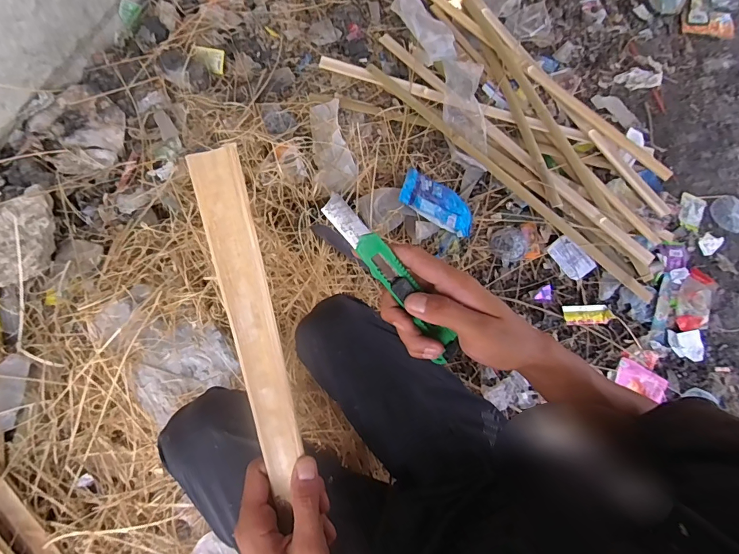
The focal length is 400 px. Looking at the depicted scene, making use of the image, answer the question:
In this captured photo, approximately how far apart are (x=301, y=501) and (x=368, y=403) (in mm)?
237

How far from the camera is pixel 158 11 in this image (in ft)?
3.619

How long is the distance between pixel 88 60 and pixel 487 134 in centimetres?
105.9

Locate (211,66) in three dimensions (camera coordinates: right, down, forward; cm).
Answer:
(-43.0, -57.2, 109.0)

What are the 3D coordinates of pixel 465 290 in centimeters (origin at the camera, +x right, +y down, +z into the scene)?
(7.6, 1.1, 31.5)

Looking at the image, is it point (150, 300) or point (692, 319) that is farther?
point (692, 319)

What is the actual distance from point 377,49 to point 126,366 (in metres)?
1.006

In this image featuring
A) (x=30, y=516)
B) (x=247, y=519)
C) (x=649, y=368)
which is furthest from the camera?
(x=649, y=368)

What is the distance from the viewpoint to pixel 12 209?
86.0 cm

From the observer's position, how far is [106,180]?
966mm

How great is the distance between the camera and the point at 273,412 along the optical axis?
324 mm

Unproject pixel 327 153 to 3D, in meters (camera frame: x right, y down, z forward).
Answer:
(-0.104, -0.308, 1.000)

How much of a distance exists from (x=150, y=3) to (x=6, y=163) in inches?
22.51

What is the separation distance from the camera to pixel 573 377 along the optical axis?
1.172ft

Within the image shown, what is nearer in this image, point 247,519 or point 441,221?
point 247,519

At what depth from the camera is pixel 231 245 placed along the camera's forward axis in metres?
0.292

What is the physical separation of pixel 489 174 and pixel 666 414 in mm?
753

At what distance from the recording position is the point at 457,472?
0.522 m

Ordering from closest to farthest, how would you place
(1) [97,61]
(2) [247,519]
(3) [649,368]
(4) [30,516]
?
(2) [247,519] → (4) [30,516] → (3) [649,368] → (1) [97,61]

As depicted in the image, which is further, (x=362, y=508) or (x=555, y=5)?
(x=555, y=5)

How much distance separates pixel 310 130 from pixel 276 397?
0.855 metres

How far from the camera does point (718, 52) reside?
3.503 ft

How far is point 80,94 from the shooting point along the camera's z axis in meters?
1.018
